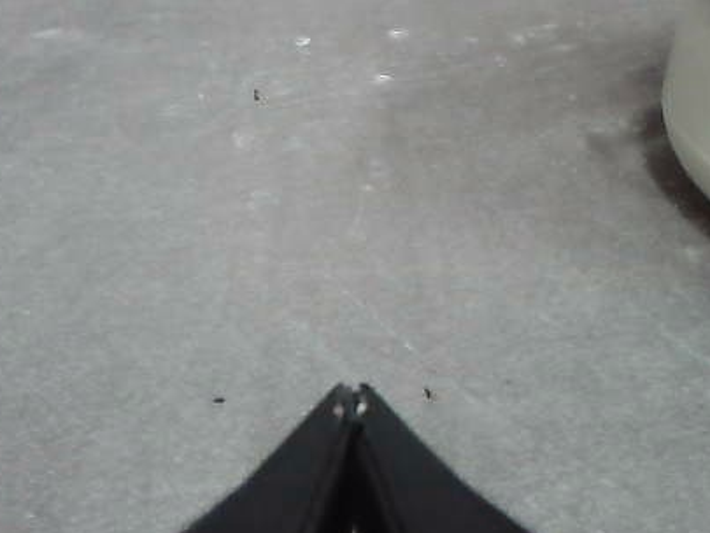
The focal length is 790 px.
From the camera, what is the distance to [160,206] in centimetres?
38.3

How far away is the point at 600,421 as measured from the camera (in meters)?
0.265

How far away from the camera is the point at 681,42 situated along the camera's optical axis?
0.335 metres

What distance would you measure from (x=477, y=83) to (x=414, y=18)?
0.387 feet

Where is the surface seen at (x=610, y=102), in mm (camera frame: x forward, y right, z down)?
(446, 143, -92)

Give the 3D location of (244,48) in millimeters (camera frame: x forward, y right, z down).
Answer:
(540, -75, -149)

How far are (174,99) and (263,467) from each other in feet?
1.355

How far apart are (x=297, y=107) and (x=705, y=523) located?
0.313 meters

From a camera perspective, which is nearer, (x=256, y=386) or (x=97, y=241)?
(x=256, y=386)

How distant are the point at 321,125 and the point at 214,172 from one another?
71mm

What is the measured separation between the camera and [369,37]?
54.3cm

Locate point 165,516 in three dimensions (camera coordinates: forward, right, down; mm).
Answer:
(244, -57, 76)

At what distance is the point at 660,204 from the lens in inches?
14.30

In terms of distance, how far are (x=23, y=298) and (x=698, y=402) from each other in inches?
10.32

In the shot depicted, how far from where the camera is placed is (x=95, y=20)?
0.600 meters

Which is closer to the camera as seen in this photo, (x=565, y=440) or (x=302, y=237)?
(x=565, y=440)

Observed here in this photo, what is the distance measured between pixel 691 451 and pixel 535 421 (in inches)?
1.89

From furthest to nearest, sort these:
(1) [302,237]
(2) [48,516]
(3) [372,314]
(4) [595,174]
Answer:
(4) [595,174], (1) [302,237], (3) [372,314], (2) [48,516]

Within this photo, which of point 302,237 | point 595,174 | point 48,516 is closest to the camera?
point 48,516

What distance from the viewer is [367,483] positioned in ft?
0.335

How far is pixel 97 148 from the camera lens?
1.421 feet

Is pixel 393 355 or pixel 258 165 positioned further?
pixel 258 165

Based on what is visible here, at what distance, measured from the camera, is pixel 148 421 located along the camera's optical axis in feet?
0.900
